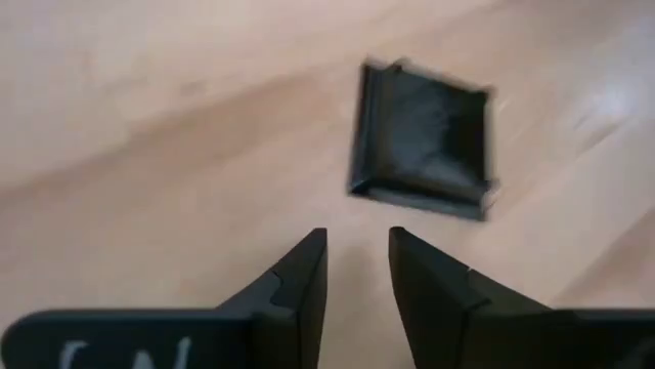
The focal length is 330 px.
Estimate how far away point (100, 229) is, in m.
0.101
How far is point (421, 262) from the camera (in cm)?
7.7
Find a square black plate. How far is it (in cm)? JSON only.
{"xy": [420, 147], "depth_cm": 13.3}
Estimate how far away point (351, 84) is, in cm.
14.0
